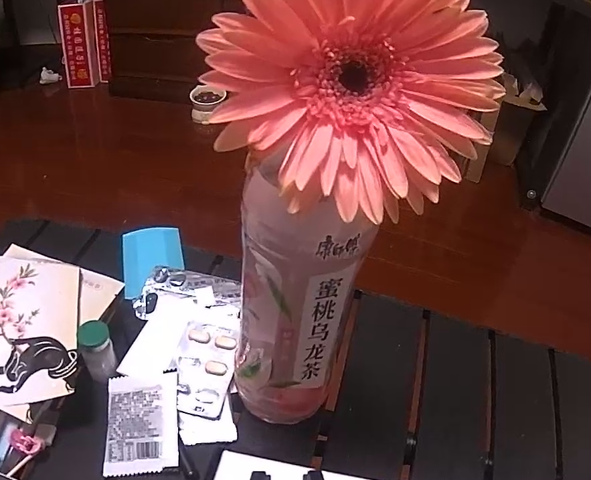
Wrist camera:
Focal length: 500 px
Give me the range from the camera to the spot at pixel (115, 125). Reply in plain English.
From the viewpoint of this photo, the spot at pixel (115, 125) is 163.1 centimetres away.
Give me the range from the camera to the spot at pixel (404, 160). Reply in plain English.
From the viewpoint of this photo, the spot at pixel (404, 160) is 16.1 centimetres away.
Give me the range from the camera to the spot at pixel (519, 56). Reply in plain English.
From the viewpoint of this photo, the spot at pixel (519, 56) is 158.9 centimetres away.
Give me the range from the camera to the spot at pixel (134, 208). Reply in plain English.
From the viewpoint of this photo, the spot at pixel (134, 208) is 129.5 centimetres away.
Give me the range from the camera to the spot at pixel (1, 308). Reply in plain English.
From the viewpoint of this photo, the spot at pixel (1, 308) is 29.1 centimetres away.
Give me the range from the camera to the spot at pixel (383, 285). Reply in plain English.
From the viewpoint of this photo, the spot at pixel (383, 285) is 117.6 centimetres away.
